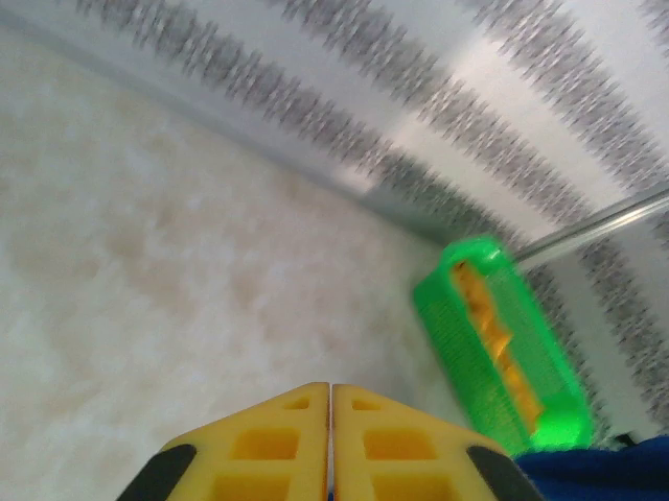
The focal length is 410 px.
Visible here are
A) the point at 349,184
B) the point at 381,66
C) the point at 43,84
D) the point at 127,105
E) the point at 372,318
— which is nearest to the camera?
the point at 43,84

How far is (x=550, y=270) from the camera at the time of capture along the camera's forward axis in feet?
2.929

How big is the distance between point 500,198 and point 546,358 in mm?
304

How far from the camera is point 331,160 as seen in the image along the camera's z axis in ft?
2.161

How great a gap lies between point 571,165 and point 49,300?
2.538 feet

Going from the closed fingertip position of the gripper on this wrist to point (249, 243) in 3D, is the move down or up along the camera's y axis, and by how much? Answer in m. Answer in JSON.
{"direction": "up", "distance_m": 0.047}

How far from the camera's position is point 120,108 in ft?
1.524

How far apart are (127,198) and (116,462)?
0.247 m

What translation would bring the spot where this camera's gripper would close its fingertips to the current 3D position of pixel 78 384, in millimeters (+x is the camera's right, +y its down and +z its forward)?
(-197, 69, 227)

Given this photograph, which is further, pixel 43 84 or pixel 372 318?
pixel 372 318

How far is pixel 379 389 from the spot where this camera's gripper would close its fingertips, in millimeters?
471

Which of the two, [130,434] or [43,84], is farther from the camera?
[43,84]

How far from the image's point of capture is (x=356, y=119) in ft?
1.956

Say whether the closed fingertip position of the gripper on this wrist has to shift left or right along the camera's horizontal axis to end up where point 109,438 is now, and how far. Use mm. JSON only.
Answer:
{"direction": "left", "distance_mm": 171}

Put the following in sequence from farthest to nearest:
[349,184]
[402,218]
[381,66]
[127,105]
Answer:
[402,218] > [349,184] > [381,66] > [127,105]

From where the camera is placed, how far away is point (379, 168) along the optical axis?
2.244ft

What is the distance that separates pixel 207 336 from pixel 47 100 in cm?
28.7

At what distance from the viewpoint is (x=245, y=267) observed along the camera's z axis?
1.578ft

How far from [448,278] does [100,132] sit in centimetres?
47.4

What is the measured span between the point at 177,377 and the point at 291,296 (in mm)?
174

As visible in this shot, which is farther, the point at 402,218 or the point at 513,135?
the point at 402,218

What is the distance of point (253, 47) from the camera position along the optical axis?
0.494 meters

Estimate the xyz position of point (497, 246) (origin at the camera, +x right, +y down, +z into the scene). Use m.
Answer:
(0.311, -0.013, 0.752)

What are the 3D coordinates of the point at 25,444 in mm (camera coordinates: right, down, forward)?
(-211, 133, 284)

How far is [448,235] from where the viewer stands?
2.840 ft

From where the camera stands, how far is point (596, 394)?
2.488 feet

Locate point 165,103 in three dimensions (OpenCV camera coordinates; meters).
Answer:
(-0.204, -0.189, 0.515)
